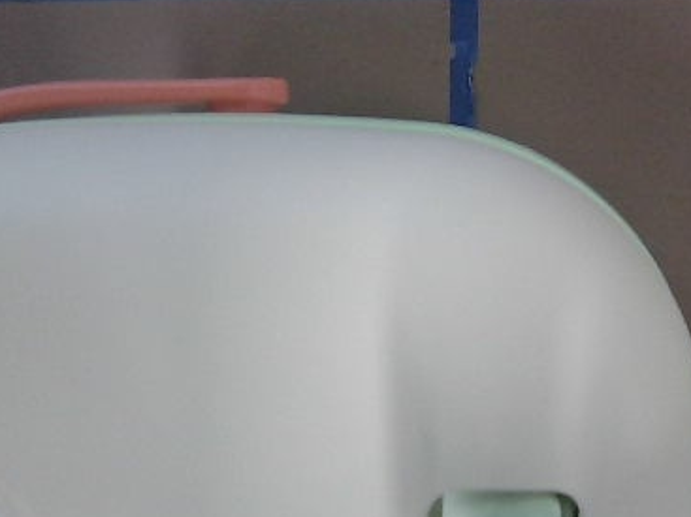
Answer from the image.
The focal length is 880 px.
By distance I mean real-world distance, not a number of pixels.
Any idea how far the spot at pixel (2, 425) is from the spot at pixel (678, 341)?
Approximately 13.5 cm
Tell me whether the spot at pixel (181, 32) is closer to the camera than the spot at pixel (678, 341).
Nope
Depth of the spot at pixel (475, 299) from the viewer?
Approximately 16.4 cm
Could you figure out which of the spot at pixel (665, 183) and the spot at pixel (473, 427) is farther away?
The spot at pixel (665, 183)
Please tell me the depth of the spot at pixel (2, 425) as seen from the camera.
Approximately 17.9 cm
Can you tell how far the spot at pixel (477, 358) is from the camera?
Approximately 16.4 cm
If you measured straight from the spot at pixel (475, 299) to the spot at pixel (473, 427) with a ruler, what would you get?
Approximately 2.4 cm
